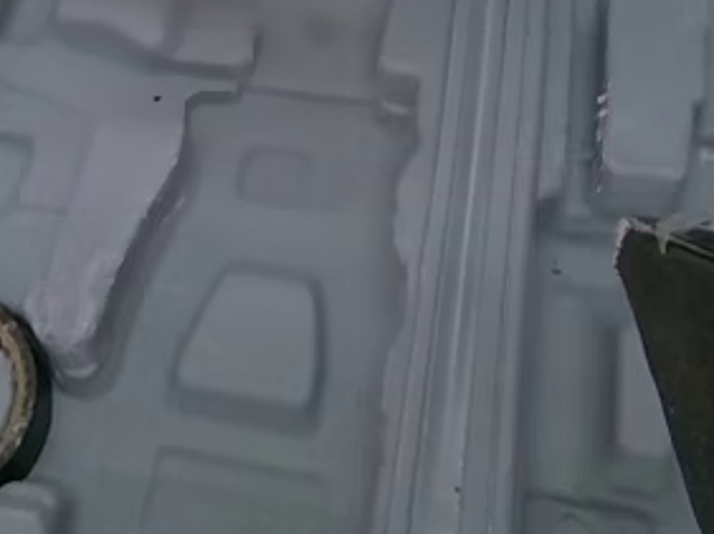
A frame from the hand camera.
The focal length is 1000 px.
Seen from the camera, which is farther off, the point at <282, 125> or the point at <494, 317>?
The point at <282, 125>
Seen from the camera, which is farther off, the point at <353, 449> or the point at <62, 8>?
The point at <62, 8>
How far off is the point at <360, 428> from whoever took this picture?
About 19.7 cm
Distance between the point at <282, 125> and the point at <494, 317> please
About 6.7 cm
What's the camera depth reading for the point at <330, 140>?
About 22.3 cm
